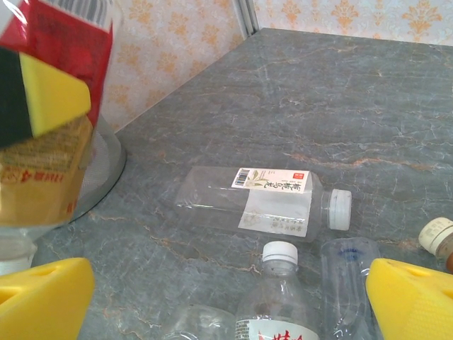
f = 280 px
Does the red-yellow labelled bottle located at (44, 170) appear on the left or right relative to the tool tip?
left
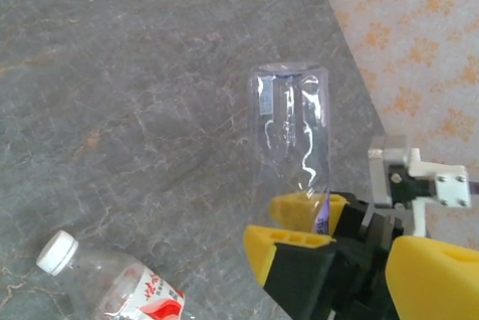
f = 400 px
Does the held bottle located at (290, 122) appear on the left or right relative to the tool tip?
right
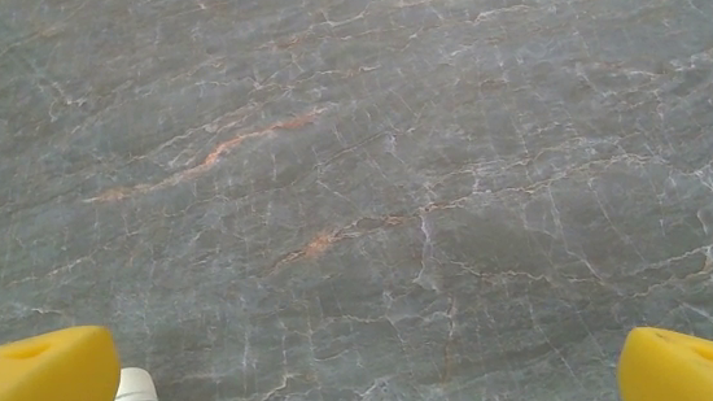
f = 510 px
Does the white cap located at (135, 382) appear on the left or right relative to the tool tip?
left
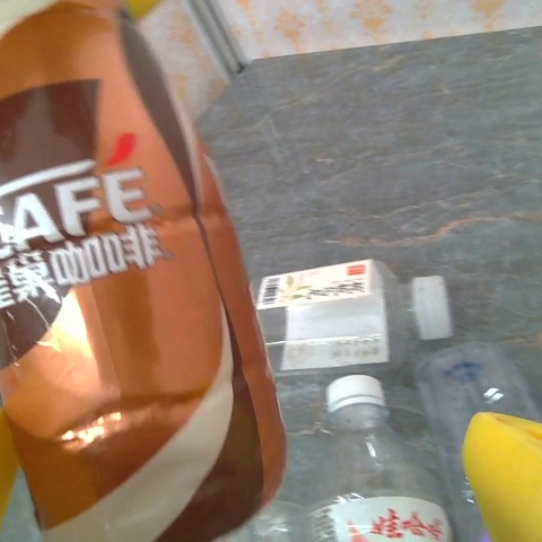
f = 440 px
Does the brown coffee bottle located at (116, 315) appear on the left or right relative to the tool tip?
left
